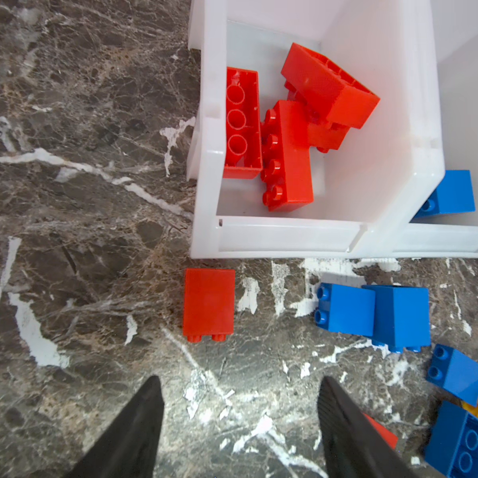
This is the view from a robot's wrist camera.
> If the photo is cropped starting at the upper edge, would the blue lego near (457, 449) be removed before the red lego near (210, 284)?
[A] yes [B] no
B
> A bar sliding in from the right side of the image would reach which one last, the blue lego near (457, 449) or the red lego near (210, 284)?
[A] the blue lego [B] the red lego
B
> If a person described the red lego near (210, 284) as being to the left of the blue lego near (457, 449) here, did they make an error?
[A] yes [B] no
B
